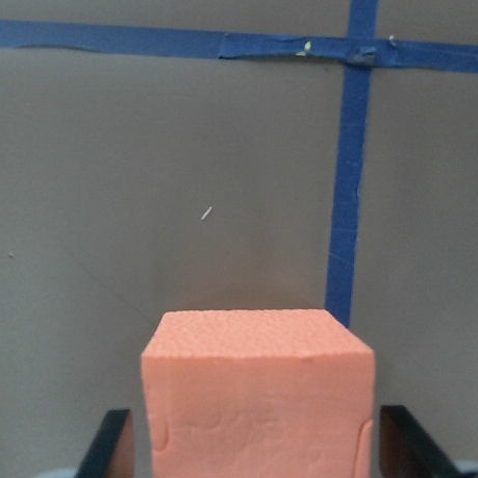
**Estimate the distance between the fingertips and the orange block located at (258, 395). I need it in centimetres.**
About 4.6 centimetres from the orange block located at (258, 395).

